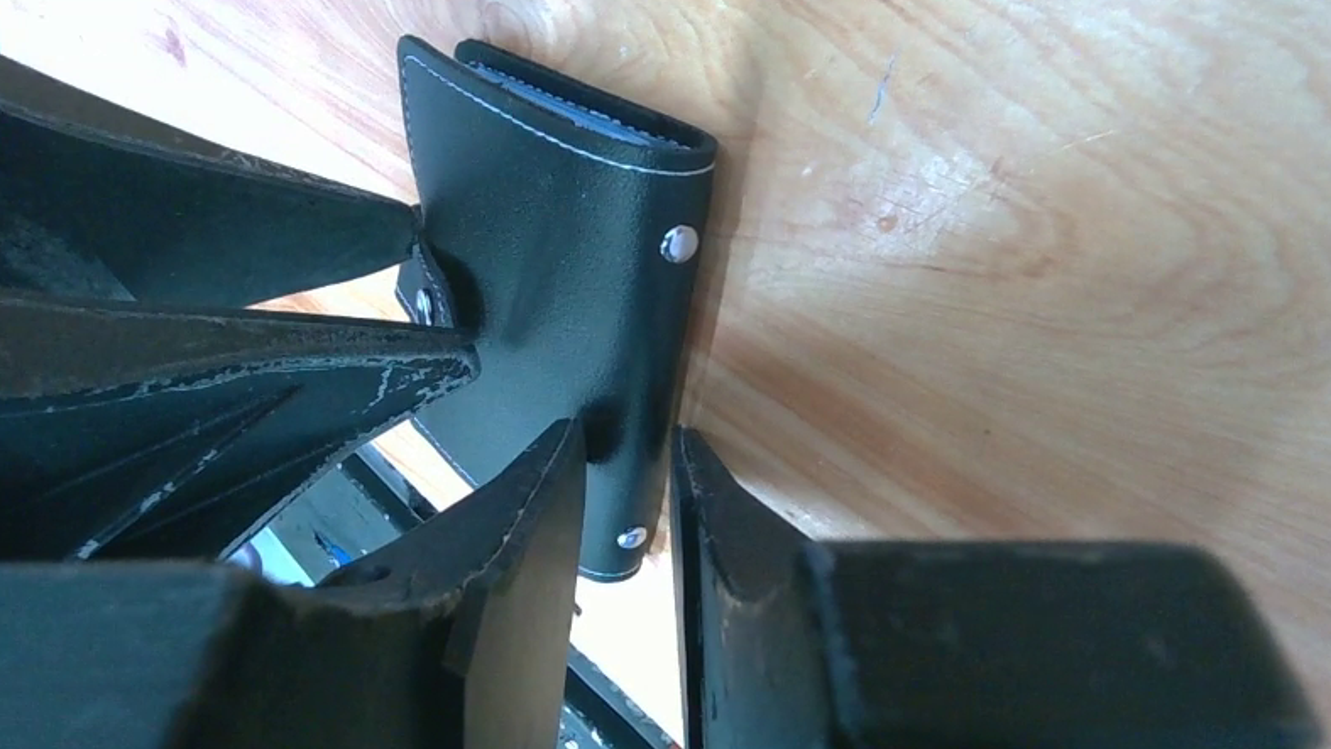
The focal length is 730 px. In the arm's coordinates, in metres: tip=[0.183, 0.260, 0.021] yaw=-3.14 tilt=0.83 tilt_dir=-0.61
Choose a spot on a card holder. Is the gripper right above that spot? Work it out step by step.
Card holder: pixel (545, 252)
Where the gripper would land: (625, 437)
Offset right in the picture ≈ -0.013 m
Offset up in the picture ≈ 0.038 m
Picture right, in the arm's axes = (cos(yaw), sin(yaw)) = (cos(-3.14), sin(-3.14)) = (-1.000, -0.002)
Picture up, in the arm's axes = (-sin(yaw), cos(yaw)) = (0.002, -1.000)
Move = offset right × picture right + offset up × picture up = -0.013 × (-1.000, -0.002) + 0.038 × (0.002, -1.000) = (0.013, -0.038) m
Goal = tip + move = (0.183, 0.260) + (0.013, -0.038) = (0.196, 0.222) m
Distance to move = √(0.013² + (-0.038)²) = 0.040 m
Lined up (within 0.02 m)? 0.040 ≥ 0.02, so no
